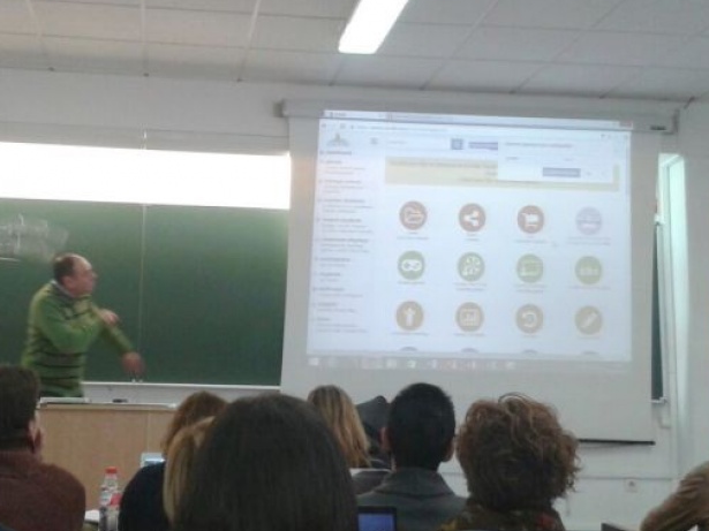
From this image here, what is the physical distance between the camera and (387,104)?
621 cm

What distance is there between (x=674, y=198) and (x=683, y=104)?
0.63 meters

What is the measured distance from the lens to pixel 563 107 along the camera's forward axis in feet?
21.0

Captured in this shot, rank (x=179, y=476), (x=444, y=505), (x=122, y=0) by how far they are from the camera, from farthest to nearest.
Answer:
(x=122, y=0)
(x=444, y=505)
(x=179, y=476)

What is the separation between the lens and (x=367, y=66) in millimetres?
5819

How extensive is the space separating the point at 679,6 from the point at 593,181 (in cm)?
163

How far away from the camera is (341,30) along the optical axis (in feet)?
17.1

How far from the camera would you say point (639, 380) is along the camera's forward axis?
6.44m

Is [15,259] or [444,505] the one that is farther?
[15,259]

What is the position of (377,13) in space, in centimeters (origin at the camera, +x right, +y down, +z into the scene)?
(12, -127, 493)

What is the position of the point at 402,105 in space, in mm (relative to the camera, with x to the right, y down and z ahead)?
(305, -1019, 6242)

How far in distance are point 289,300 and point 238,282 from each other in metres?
0.34

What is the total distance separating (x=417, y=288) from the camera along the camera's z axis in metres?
6.11

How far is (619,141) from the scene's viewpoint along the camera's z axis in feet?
21.3

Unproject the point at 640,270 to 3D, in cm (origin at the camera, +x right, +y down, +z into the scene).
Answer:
(182, 3, 643)

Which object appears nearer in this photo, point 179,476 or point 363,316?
point 179,476

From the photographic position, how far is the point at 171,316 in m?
5.93

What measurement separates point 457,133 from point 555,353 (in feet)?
4.98

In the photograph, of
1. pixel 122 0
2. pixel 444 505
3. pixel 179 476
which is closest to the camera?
pixel 179 476

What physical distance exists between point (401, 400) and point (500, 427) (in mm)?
829

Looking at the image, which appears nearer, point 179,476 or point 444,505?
point 179,476

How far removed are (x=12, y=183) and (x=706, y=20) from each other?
13.1 feet

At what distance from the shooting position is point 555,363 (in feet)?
20.7
